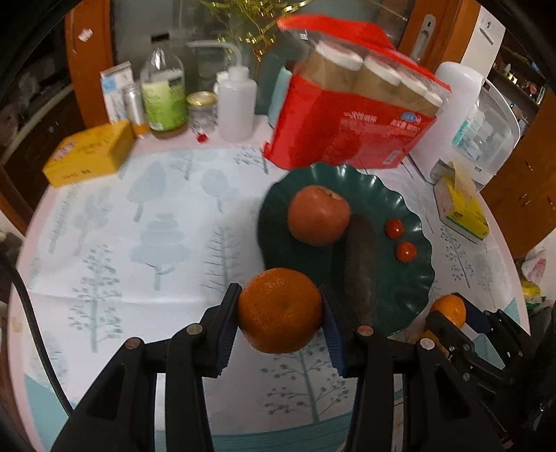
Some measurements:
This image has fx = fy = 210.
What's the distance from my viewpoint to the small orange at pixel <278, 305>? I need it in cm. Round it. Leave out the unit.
9

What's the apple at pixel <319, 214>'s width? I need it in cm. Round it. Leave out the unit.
6

